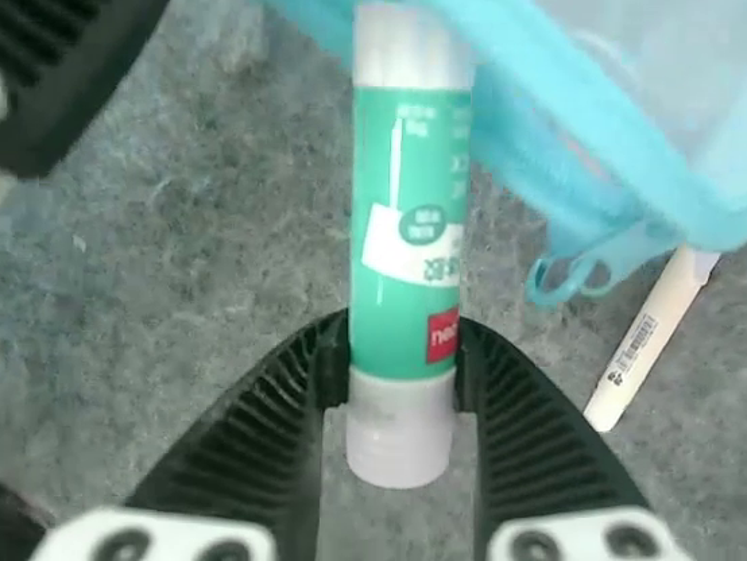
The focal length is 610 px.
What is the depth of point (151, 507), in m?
0.077
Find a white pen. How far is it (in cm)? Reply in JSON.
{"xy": [658, 331], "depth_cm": 20.7}
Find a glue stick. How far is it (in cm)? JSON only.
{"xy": [403, 250], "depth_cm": 10.4}
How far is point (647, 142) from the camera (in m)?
0.091
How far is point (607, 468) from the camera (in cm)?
8.9
